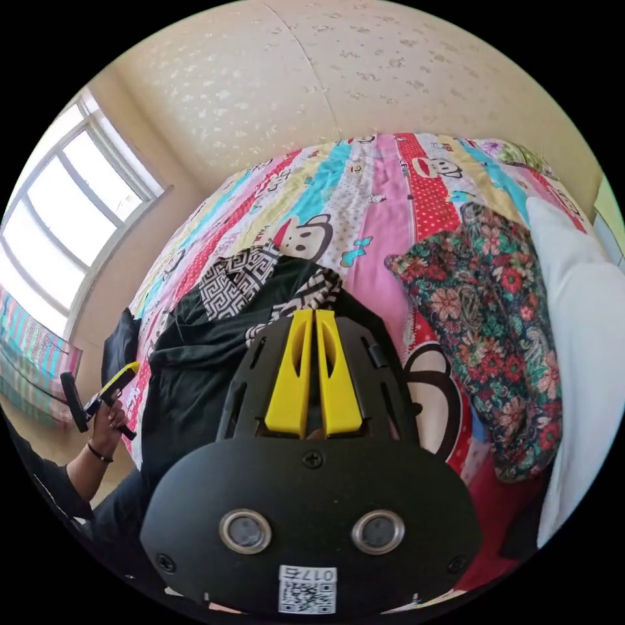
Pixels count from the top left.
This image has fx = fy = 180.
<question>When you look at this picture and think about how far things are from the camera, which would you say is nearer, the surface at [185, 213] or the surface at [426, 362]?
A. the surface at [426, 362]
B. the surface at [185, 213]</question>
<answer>A</answer>
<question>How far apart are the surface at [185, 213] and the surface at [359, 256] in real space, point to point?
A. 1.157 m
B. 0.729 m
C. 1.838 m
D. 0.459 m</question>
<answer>C</answer>
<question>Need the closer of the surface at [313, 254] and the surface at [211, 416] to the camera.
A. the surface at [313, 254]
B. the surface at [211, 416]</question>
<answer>B</answer>
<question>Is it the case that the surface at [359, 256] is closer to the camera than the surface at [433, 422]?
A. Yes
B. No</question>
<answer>B</answer>
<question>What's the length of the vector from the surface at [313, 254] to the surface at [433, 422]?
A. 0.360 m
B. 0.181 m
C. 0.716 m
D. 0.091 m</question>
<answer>A</answer>
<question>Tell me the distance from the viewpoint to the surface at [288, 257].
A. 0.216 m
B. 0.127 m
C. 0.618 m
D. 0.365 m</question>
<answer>D</answer>
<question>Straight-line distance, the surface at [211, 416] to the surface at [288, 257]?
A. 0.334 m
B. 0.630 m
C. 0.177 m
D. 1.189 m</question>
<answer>A</answer>
